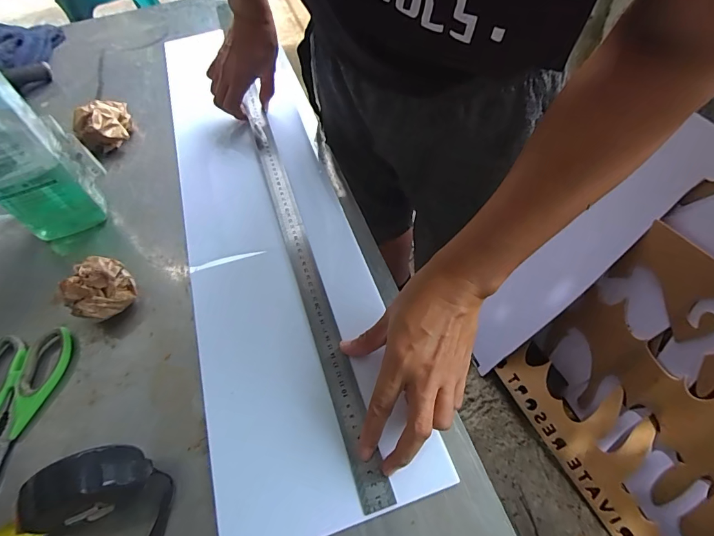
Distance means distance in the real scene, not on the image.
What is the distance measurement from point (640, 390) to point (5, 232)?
124.8 centimetres

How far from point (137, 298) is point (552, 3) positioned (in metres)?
0.473

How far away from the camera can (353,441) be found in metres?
0.354

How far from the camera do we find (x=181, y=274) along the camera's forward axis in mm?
480

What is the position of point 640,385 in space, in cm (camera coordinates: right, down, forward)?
(65.8, 27.4, 92.0)

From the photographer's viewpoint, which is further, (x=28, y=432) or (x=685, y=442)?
(x=685, y=442)

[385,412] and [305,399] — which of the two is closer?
[385,412]

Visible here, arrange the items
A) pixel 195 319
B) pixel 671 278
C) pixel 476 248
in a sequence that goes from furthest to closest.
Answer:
pixel 671 278 → pixel 195 319 → pixel 476 248

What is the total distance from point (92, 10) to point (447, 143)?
1.352 metres

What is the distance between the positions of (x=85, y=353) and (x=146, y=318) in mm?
69

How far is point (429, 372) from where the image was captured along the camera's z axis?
32.8cm

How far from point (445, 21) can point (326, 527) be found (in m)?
0.384

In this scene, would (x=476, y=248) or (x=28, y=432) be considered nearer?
(x=476, y=248)

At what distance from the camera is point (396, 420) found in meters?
0.352

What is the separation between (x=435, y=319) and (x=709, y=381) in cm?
79.5

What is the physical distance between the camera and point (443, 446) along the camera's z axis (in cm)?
34.5

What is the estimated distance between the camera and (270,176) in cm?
54.9

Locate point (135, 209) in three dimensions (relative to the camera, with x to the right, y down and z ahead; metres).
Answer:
(-0.310, -0.082, 0.553)

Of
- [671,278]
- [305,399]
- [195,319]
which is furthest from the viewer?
[671,278]

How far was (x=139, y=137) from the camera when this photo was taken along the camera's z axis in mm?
648

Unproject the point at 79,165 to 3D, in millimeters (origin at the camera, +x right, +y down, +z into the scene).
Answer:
(-345, -127, 493)

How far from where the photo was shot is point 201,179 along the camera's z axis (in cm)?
57.1

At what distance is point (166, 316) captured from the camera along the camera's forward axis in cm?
45.0
